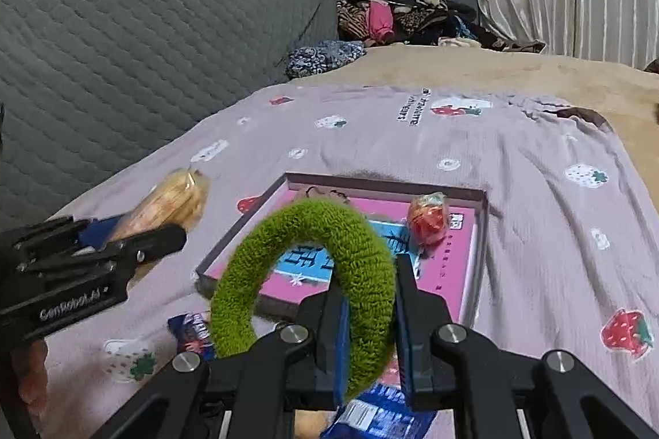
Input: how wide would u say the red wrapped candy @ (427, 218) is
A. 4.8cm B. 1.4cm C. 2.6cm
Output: A
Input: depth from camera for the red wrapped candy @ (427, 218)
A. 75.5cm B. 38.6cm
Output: B
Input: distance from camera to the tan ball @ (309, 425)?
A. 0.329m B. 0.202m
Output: B
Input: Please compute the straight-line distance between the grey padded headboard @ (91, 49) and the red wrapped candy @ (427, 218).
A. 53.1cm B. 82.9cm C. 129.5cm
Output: B
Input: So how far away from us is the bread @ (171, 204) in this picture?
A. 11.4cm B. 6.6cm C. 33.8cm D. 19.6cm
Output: D
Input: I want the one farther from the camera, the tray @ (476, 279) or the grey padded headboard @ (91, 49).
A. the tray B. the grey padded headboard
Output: B
